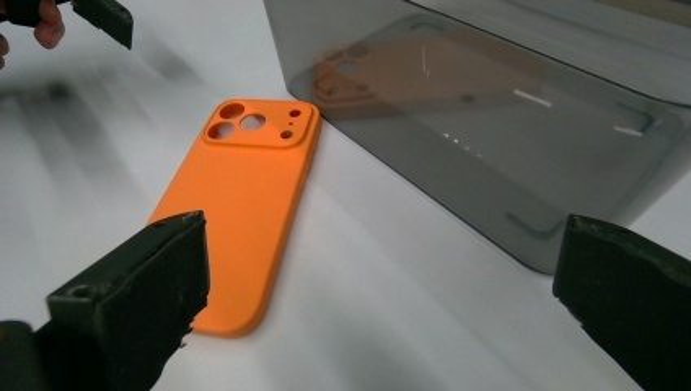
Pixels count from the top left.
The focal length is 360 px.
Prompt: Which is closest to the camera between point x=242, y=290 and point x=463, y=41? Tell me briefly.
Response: That would be point x=242, y=290.

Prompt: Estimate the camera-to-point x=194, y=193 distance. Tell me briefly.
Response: I'd say 196 mm.

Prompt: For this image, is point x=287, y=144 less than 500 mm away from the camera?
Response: yes

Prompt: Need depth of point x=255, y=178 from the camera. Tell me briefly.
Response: Close to 198 mm.

